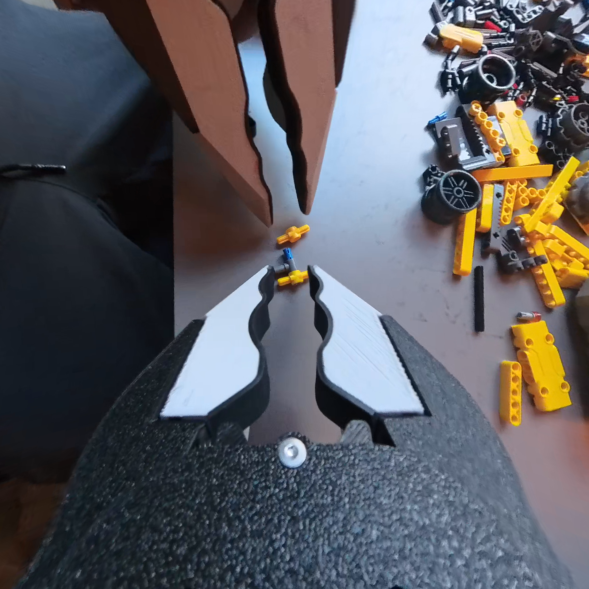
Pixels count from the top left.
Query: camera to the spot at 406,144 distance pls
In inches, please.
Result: 7.5 inches.
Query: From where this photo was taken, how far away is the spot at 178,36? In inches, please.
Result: 3.4 inches.
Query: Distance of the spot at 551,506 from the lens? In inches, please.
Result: 6.3 inches.
